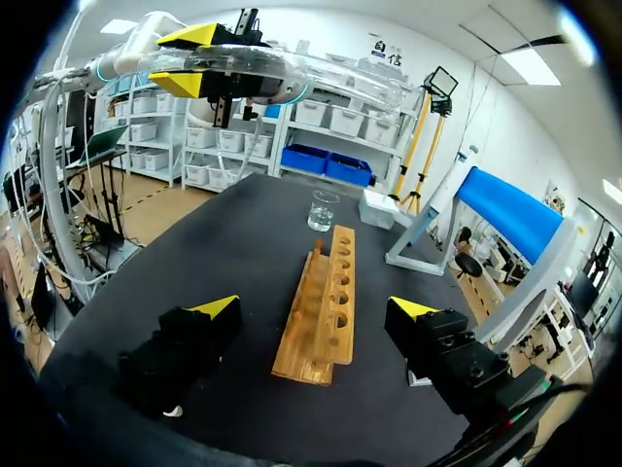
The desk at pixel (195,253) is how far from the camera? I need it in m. 0.328
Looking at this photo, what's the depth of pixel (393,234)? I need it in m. 0.577
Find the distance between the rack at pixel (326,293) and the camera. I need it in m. 0.213
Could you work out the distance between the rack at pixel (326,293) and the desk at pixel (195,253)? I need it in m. 0.257
